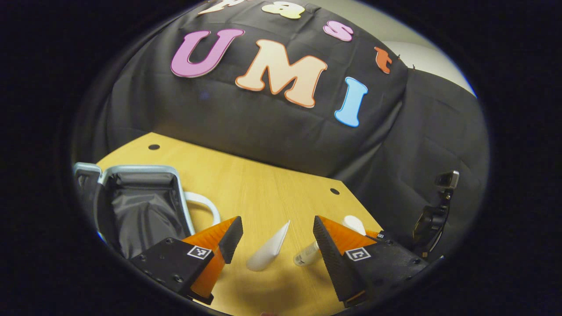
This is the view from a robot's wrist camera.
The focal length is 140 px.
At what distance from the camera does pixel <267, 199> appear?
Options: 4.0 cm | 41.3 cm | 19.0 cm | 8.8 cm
41.3 cm
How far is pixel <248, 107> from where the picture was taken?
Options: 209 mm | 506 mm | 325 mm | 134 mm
506 mm
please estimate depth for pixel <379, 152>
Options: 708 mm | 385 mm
708 mm
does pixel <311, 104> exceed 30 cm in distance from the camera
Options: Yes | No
Yes
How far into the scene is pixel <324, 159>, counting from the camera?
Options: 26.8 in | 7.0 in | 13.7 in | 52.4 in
26.8 in
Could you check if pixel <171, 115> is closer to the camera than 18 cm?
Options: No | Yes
No
